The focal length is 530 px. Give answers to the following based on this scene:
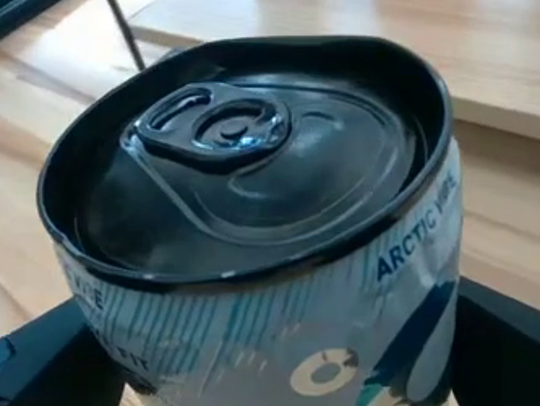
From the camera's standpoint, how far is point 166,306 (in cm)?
6.1

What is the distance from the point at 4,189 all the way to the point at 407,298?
351 millimetres

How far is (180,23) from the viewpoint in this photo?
36.0 cm

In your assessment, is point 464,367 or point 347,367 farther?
point 464,367

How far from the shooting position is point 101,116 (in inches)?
3.53

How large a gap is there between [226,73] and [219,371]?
5.5cm

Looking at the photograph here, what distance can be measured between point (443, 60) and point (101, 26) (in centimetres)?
36.4

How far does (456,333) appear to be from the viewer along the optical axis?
0.316 ft

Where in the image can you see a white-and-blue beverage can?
[260,231]

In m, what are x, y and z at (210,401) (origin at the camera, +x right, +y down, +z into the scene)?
(-0.008, 0.026, 0.069)

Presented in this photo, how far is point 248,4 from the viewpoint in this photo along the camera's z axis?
1.159ft

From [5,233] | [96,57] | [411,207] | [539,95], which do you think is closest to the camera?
[411,207]

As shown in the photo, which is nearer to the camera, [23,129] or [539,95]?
[539,95]

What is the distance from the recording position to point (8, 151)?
38.5 centimetres

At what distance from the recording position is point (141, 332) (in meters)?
0.065

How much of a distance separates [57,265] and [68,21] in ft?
1.129

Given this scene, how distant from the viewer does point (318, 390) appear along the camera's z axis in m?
0.069

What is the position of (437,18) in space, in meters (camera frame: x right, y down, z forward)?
(0.089, -0.099, 0.287)
